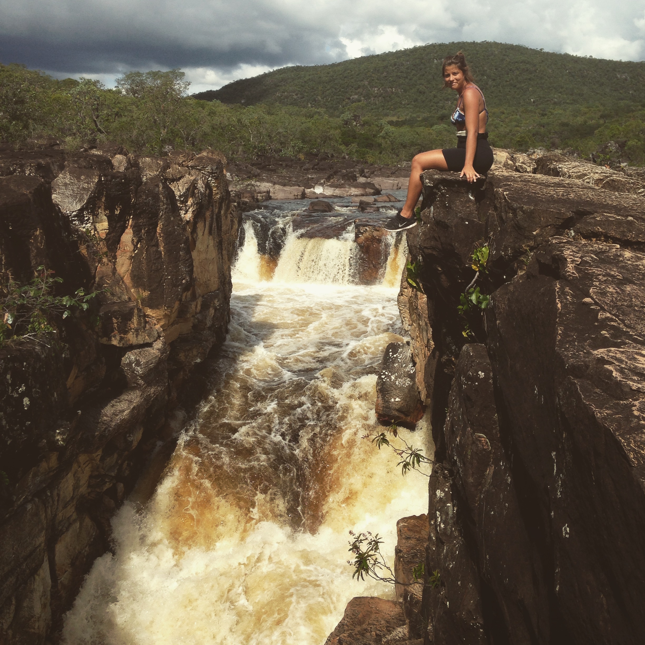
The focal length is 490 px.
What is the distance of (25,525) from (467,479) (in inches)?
167

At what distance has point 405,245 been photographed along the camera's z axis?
1667 cm

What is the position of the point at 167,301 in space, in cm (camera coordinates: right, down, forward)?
(-232, -32, 737)

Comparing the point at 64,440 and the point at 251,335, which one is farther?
the point at 251,335

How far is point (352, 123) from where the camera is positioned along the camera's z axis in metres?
67.0

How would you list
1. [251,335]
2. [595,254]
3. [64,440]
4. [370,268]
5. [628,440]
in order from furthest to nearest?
[370,268], [251,335], [64,440], [595,254], [628,440]

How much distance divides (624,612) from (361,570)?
353cm

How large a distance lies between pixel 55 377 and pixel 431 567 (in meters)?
3.93

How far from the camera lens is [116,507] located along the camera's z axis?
673 centimetres

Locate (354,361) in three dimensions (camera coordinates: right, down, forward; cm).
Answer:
(65, 79, 998)

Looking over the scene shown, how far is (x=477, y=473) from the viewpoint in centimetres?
323

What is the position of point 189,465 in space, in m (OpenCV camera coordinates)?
(-1.97, 2.13, 7.28)

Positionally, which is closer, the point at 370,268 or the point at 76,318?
the point at 76,318

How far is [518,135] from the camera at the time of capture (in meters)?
55.6

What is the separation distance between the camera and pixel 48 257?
551 cm

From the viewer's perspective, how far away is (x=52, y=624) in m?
5.46

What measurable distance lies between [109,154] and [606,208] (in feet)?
27.8

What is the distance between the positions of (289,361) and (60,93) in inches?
1530

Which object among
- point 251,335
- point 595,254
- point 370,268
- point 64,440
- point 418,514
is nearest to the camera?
point 595,254

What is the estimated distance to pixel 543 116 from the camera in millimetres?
77125

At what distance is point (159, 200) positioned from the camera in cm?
718

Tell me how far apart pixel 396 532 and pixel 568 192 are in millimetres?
4790

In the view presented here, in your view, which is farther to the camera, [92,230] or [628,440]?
[92,230]
